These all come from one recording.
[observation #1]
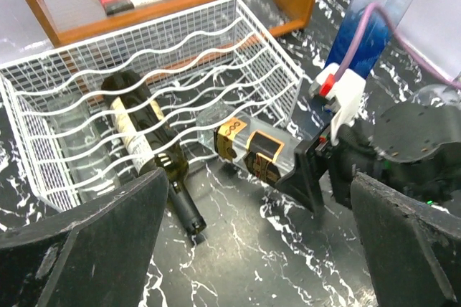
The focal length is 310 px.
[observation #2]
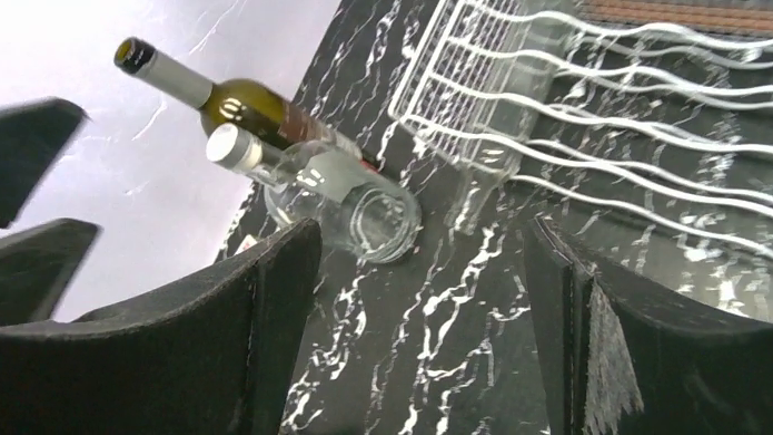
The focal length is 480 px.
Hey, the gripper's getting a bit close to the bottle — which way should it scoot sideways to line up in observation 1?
left
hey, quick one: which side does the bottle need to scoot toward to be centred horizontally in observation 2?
right
